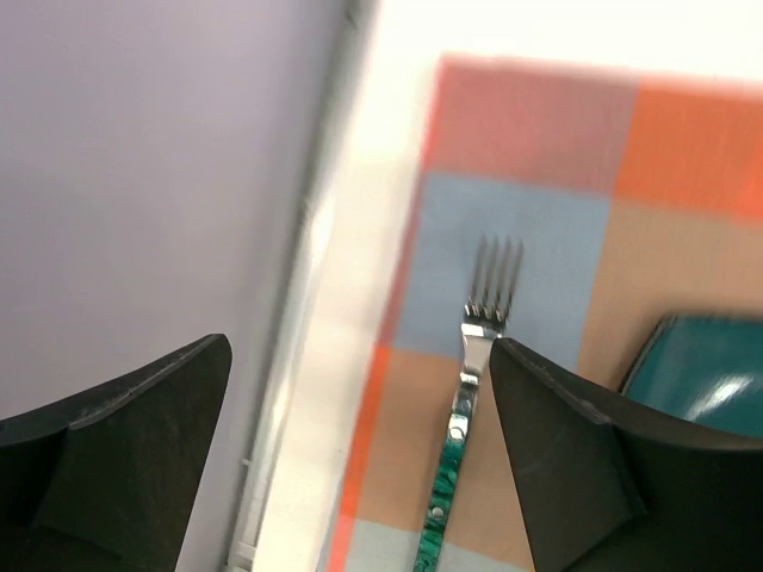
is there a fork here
yes
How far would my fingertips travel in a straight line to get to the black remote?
No black remote in view, so I can't say.
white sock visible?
no
